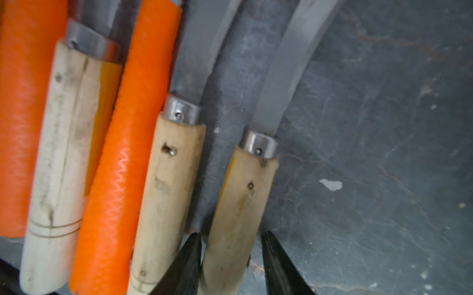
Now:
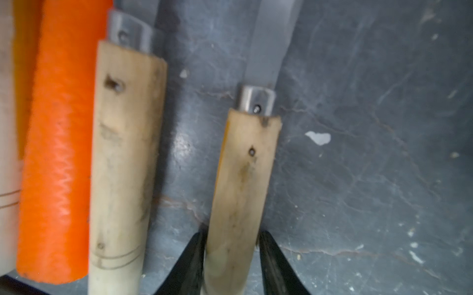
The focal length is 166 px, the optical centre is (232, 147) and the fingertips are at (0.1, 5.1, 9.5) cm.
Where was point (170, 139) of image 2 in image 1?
[201, 181]
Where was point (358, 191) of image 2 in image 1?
[369, 233]
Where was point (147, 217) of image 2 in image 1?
[179, 248]
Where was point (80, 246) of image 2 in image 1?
[122, 270]
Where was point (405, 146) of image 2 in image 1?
[412, 195]
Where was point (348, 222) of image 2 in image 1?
[361, 261]
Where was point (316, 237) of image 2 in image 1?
[329, 273]
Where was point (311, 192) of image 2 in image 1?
[325, 231]
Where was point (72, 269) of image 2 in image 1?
[112, 289]
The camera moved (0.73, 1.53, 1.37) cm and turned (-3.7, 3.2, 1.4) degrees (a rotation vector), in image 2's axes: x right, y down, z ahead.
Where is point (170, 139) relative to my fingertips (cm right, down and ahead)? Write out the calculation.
In image 1: (201, 181)
Lens distortion: small, but non-square pixels can throw off triangulation
Estimated depth: about 7.7 cm
Right of the camera = (x - centre x) * depth / focal length = (170 - 232) * 7.7 / 166 = -2.9 cm
Down from the camera = (y - centre y) * depth / focal length = (139 - 147) * 7.7 / 166 = -0.4 cm
Offset = (right, down, depth) - fingertips = (-2.9, -0.4, 7.7) - (0.1, 5.1, 9.5) = (-3.0, -5.5, -1.8) cm
Would closing now pinch that exact spot? no
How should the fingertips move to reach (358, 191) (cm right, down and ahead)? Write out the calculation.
In image 1: (369, 233)
Lens distortion: small, but non-square pixels can throw off triangulation
Estimated depth: about 8.4 cm
Right of the camera = (x - centre x) * depth / focal length = (358 - 232) * 8.4 / 166 = 6.4 cm
Down from the camera = (y - centre y) * depth / focal length = (191 - 147) * 8.4 / 166 = 2.2 cm
Offset = (right, down, depth) - fingertips = (6.4, 2.2, 8.4) - (0.1, 5.1, 9.5) = (6.3, -2.9, -1.1) cm
Would closing now pinch that exact spot? no
